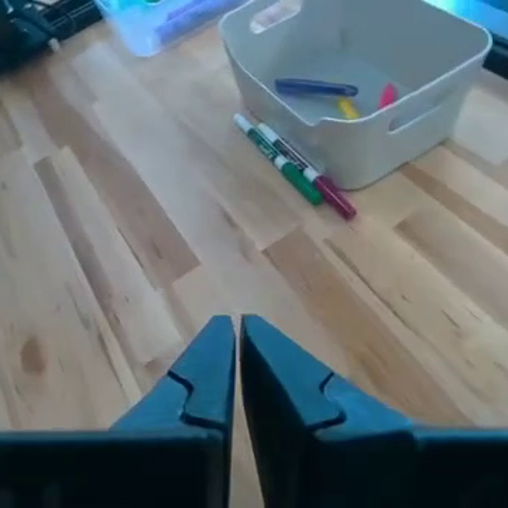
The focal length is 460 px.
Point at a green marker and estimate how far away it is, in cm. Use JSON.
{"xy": [289, 170], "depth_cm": 39.3}
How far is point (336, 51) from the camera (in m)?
0.47
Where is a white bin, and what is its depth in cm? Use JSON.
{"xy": [367, 44], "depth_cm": 44.6}
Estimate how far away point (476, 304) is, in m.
0.30
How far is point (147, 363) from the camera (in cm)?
33.5
